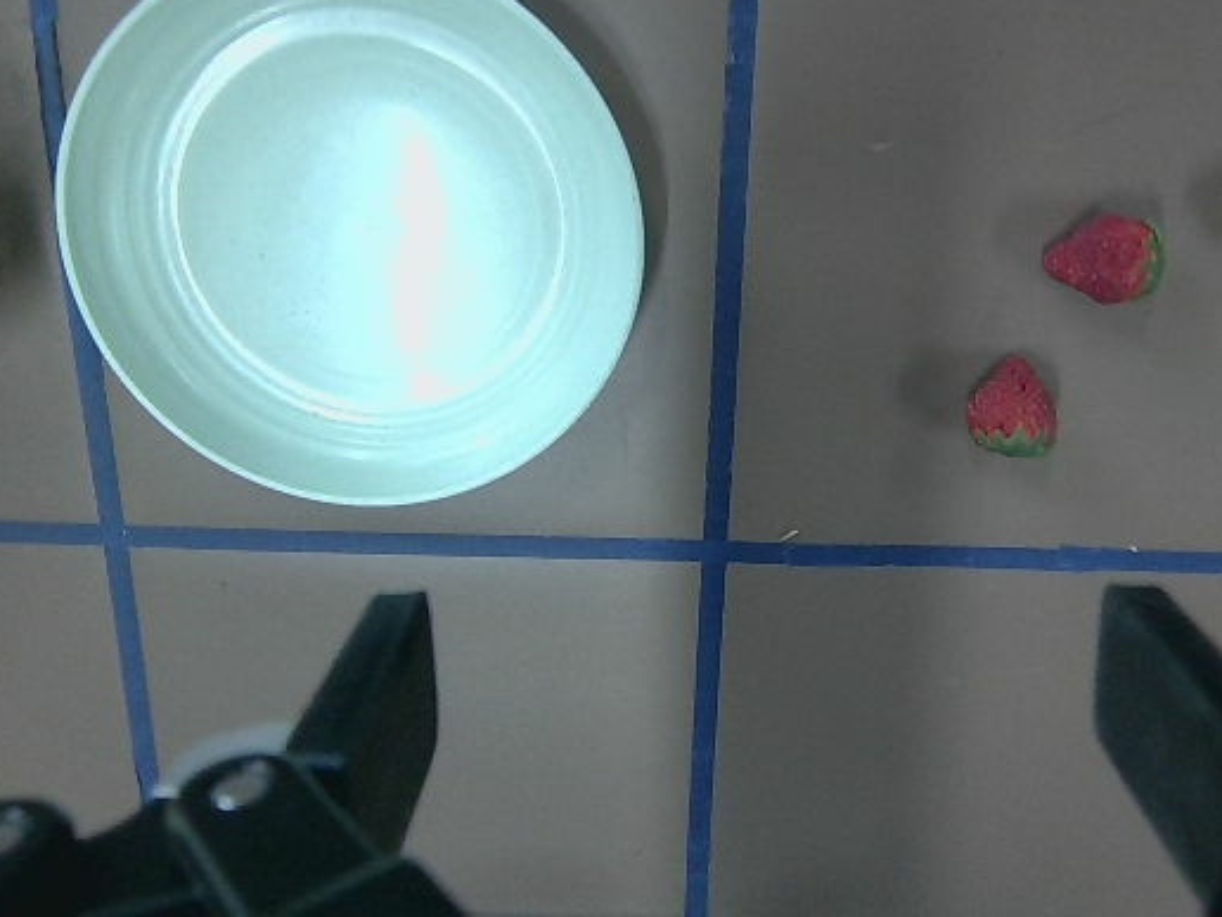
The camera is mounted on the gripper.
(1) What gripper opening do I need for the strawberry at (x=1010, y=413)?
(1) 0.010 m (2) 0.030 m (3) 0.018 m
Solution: (2)
